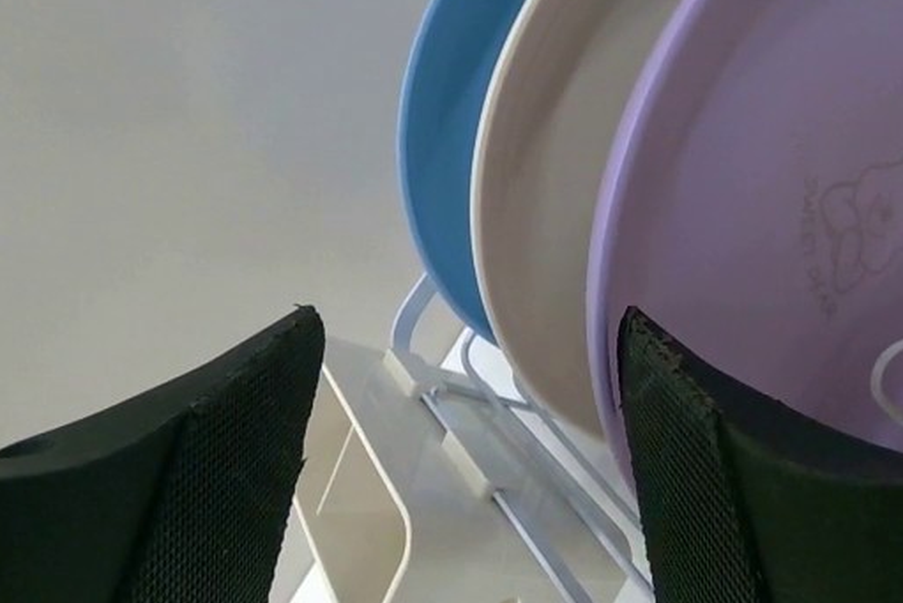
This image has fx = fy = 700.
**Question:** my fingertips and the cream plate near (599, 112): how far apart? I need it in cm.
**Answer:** About 7.9 cm from the cream plate near (599, 112).

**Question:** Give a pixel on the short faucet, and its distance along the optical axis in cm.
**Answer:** I don't see the short faucet anywhere in the frame.

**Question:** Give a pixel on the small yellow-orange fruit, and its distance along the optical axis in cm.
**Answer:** This photo doesn't show any small yellow-orange fruit.

